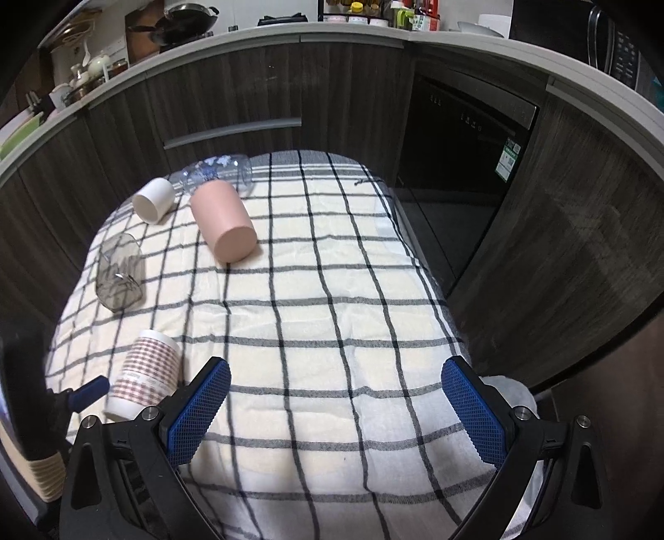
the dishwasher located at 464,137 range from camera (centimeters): 49.8
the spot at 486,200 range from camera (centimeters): 47.6
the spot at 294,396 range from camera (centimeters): 21.7
